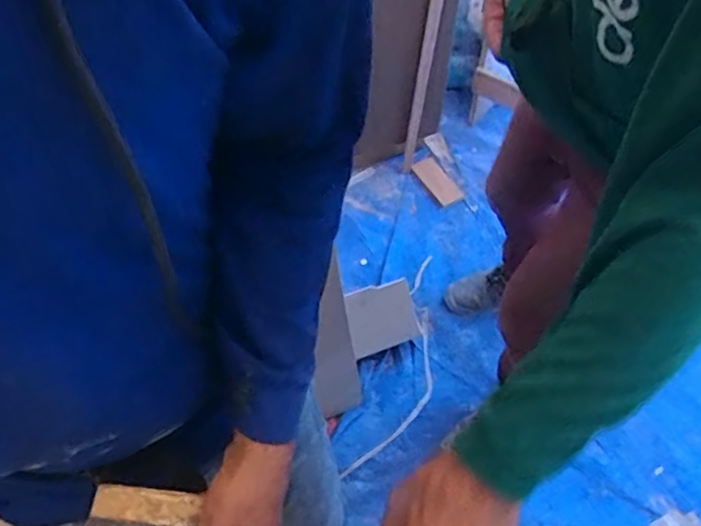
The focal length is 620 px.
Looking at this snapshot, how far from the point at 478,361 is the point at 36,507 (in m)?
1.149

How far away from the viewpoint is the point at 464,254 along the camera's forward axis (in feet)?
5.621

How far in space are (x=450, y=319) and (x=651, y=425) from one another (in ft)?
1.706

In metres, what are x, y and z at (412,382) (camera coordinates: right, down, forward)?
(0.149, 0.290, 1.488)

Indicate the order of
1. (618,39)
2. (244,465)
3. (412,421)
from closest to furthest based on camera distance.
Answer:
1. (244,465)
2. (618,39)
3. (412,421)

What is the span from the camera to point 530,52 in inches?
31.02

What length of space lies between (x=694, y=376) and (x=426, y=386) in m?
0.598

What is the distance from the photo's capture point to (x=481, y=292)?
1.552m

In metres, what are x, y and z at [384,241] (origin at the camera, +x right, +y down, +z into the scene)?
(0.094, -0.058, 1.711)

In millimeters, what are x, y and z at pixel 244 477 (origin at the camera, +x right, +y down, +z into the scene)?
(-76, 154, 440)

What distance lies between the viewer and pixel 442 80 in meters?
1.795

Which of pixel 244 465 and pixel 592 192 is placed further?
pixel 592 192

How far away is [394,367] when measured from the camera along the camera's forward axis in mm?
1514

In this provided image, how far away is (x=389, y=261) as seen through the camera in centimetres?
167.1

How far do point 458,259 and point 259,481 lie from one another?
1.325 metres

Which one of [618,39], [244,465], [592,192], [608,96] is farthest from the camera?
[592,192]

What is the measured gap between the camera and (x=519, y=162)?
1.055m

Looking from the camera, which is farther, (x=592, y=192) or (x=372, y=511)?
(x=372, y=511)

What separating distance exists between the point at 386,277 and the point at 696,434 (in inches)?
32.71

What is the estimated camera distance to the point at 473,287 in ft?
5.149

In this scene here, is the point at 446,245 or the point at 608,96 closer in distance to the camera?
the point at 608,96

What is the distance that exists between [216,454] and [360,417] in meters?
0.970

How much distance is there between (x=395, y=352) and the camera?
1.525 meters
